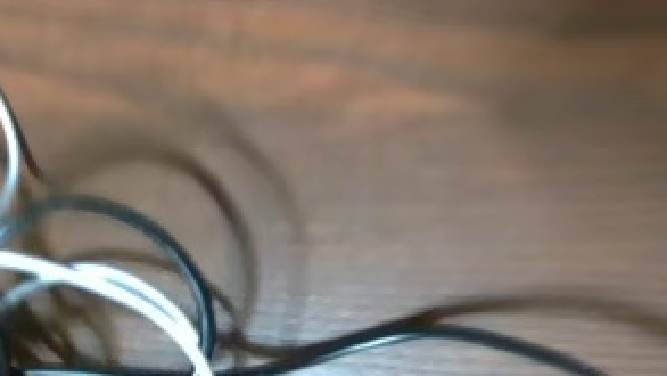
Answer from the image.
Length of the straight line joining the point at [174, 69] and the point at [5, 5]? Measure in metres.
0.064 m
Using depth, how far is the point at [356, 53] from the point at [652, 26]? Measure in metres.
0.081 m
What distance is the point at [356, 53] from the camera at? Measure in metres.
0.225 m
